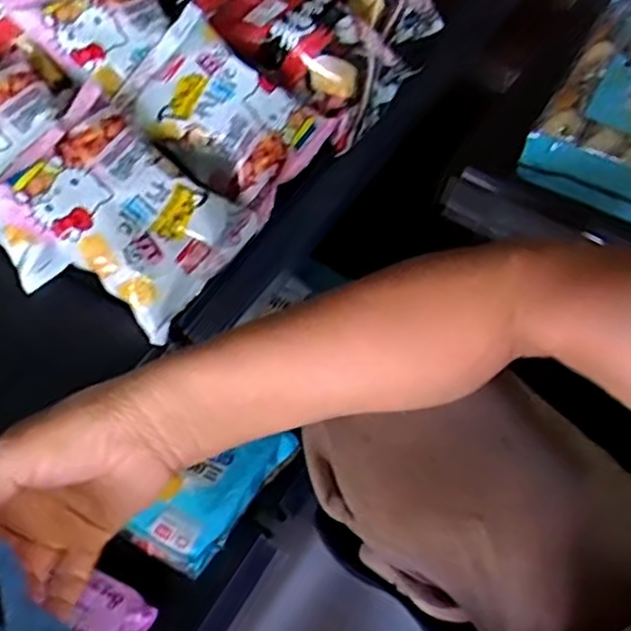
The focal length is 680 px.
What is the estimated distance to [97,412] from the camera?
1.106ft

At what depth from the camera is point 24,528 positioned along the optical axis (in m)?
0.372

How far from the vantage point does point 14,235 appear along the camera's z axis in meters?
0.542

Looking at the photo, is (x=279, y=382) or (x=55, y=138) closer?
(x=279, y=382)

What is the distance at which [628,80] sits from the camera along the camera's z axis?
25.29 inches

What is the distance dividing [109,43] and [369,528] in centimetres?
45.8

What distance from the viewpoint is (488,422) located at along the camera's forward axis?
431mm

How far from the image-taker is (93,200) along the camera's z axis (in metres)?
0.511

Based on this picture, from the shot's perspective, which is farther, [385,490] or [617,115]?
[617,115]

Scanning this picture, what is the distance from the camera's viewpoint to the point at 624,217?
2.011ft

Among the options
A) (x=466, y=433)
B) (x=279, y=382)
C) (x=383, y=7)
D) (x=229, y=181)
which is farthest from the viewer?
(x=383, y=7)

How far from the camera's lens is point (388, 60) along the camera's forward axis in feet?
2.188

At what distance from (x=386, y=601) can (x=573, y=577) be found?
15.25 inches

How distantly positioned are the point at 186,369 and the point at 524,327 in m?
0.183

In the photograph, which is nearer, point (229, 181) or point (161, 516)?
point (229, 181)

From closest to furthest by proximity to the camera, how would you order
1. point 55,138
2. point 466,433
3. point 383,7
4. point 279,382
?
point 279,382 → point 466,433 → point 55,138 → point 383,7

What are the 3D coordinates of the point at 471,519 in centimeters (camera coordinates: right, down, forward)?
(10.4, 13.6, 44.4)

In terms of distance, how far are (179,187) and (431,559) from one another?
332mm

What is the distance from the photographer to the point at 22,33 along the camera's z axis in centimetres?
61.7

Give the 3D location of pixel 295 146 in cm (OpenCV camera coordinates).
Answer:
(-1.7, -14.9, 61.0)

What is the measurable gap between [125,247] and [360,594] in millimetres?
508

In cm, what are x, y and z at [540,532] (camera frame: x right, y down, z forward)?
(14.9, 14.4, 44.0)

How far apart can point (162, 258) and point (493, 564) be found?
326mm
